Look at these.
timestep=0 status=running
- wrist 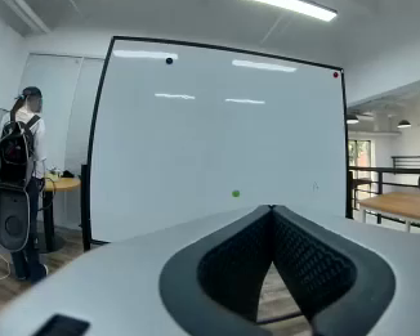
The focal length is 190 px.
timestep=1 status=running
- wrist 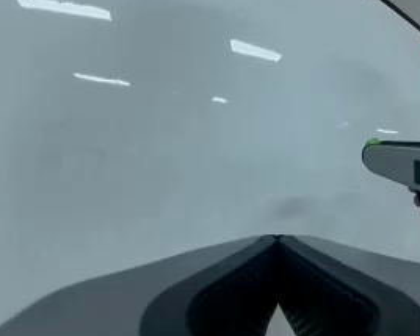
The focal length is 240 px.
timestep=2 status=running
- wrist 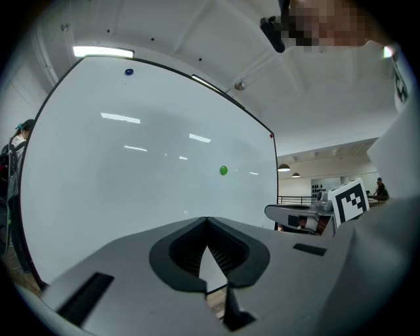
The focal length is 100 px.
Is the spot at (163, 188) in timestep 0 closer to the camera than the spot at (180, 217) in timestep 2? Nope
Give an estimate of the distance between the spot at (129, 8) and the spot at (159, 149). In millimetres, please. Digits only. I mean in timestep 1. 156
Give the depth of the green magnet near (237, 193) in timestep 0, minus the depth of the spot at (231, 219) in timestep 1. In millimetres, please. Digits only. 562
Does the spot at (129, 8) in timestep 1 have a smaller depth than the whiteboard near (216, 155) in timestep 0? Yep
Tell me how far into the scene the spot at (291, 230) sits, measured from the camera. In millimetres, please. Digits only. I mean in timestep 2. 146
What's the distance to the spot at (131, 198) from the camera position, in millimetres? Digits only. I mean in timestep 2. 187
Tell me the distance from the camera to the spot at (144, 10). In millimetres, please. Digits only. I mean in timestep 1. 232
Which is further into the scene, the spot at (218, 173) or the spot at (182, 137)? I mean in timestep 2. spot at (218, 173)
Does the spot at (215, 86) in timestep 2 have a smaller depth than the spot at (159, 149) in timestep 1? Nope
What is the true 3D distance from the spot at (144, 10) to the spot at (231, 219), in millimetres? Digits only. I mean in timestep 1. 250
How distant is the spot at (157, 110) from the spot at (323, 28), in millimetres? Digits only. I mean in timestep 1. 281
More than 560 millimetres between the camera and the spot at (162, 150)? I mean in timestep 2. Nope
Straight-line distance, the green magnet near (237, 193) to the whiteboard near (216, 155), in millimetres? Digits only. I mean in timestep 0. 182
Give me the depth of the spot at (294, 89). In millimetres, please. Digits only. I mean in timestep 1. 284
